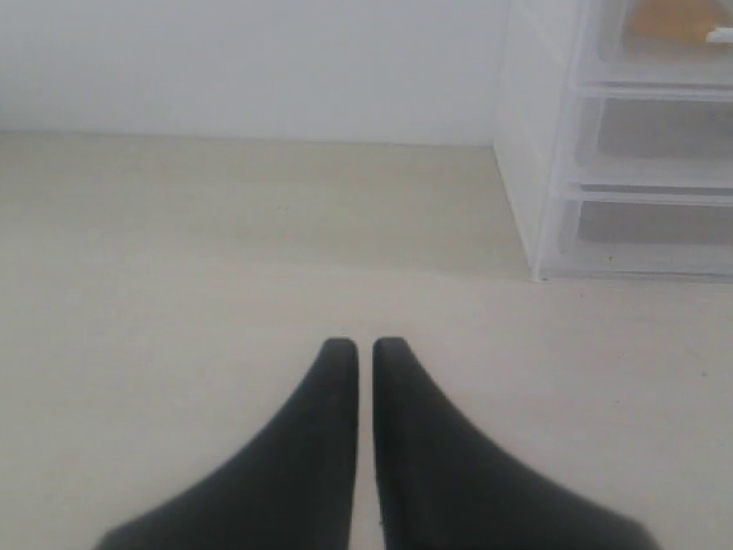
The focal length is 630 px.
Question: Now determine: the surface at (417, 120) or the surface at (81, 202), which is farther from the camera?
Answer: surface at (417, 120)

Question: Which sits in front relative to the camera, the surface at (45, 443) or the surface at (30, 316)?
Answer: surface at (45, 443)

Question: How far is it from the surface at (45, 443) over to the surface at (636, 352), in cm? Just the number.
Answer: 34.3

